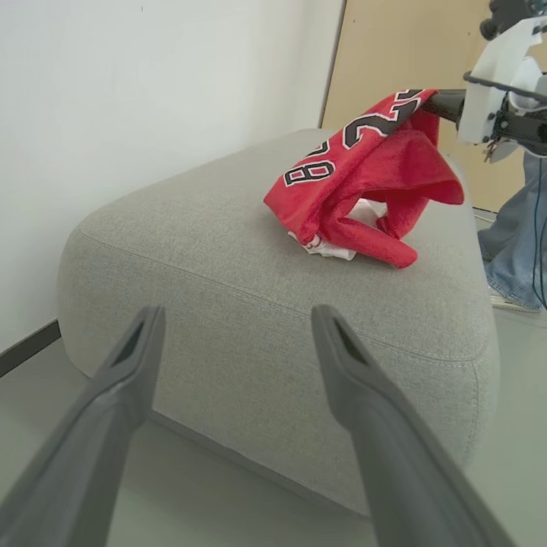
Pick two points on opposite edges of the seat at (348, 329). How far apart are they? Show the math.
Actual size ≈ 54.1 cm
Edges: (105, 206), (496, 405)
Apparent size = √((496 - 105)² + (405 - 206)²) = 439 px
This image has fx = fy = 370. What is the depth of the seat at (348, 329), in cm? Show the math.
Distance = focal length · actual size / apparent size = 370 · 54.1 / 439 = 45.6 cm
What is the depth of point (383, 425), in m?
0.073
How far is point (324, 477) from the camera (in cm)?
44.5
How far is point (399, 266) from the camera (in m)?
0.422
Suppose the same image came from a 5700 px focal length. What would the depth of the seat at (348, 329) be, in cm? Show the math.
Distance = focal length · actual size / apparent size = 5700 · 54.1 / 439 = 702.4 cm
